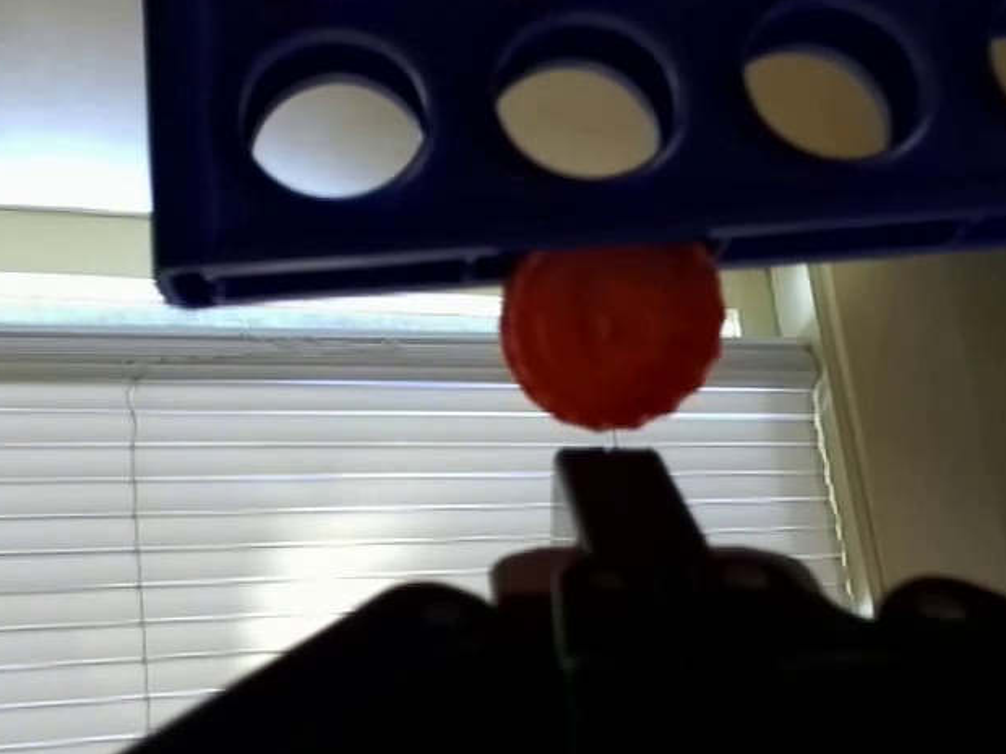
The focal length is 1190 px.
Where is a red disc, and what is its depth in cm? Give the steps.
Location: (614, 312)
Edges: (502, 343), (719, 334)
Apparent size = √((719 − 502)² + (343 − 334)²) = 217 px
Actual size ≈ 2.9 cm
Depth = focal length × actual size / apparent size = 1190 × 2.9 / 217 = 15.9 cm
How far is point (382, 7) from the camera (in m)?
0.17
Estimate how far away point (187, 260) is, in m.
0.15
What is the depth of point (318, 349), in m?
0.78
